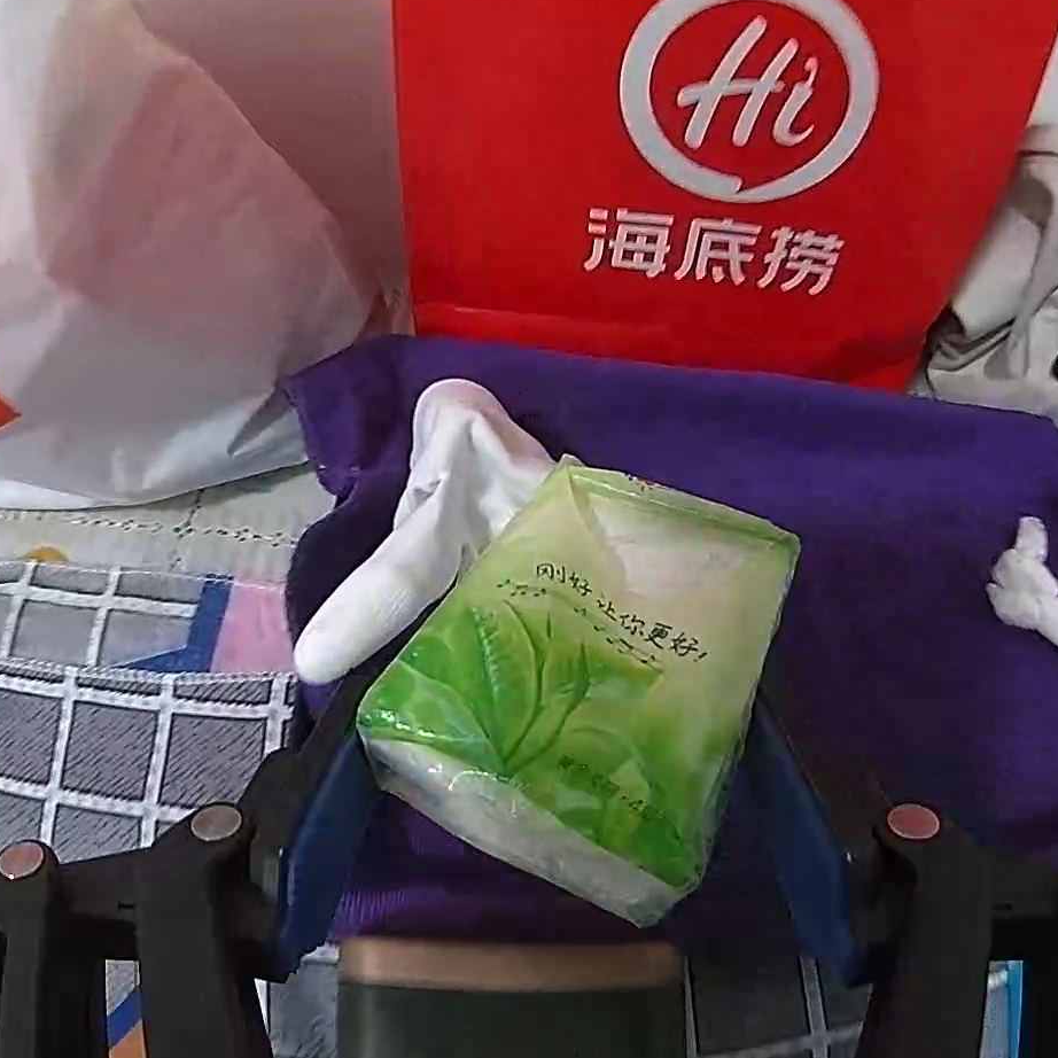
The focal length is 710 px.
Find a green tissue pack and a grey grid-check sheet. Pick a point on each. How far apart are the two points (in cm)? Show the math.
Green tissue pack: at (575, 695), depth ≈ 9.8 cm
Grey grid-check sheet: at (1, 741), depth ≈ 18.9 cm
Gap in the image plane ≈ 21.8 cm
Depth gap = 18.9 - 9.8 = 9.1 cm
Distance = √(gap in the image plane² + depth gap²) = √(21.8² + 9.1²) = 23.6 cm
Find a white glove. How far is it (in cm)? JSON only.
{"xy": [437, 512], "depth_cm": 20.7}
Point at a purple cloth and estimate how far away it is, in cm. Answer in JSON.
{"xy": [896, 627], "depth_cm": 25.6}
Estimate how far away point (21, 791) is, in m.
0.181
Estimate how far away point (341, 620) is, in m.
0.181
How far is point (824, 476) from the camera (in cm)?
29.5
